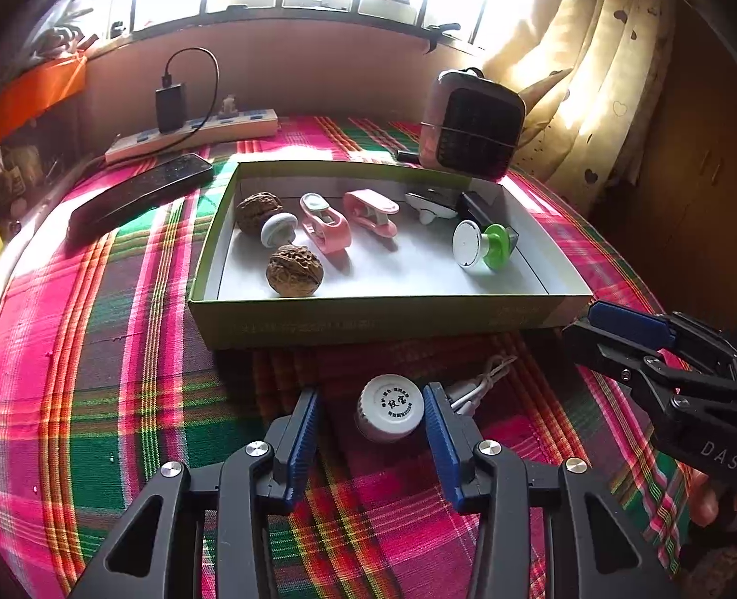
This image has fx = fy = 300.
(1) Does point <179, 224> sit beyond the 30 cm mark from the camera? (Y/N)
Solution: N
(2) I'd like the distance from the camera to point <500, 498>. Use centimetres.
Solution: 5.3 cm
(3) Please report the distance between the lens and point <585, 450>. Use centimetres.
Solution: 12.5 cm
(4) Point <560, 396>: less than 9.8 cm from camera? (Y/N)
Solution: N
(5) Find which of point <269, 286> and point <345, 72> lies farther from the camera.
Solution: point <345, 72>
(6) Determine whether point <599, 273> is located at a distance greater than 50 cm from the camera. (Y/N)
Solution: N
